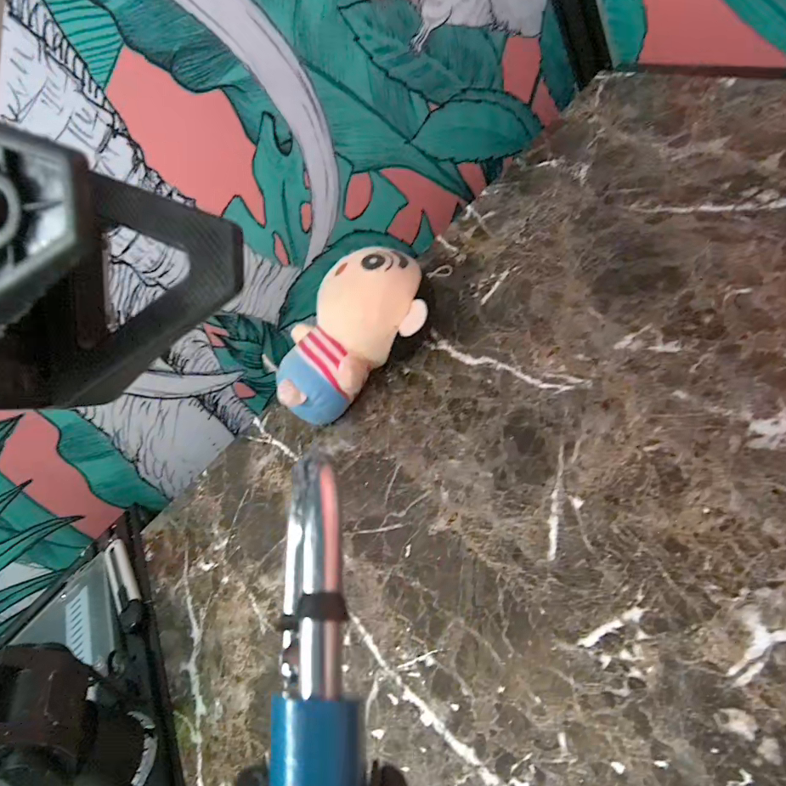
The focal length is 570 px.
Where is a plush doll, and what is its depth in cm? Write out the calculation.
Position in the image: (372, 309)
Edges: (280, 402), (412, 259)
Apparent span = √((412 - 280)² + (402 - 259)²) = 195 px
True span ≈ 17.0 cm
Depth = focal length · true span / apparent span = 570 · 17.0 / 195 = 49.7 cm
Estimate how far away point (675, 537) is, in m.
0.33
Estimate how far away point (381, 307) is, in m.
0.51
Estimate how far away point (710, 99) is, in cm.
49.2
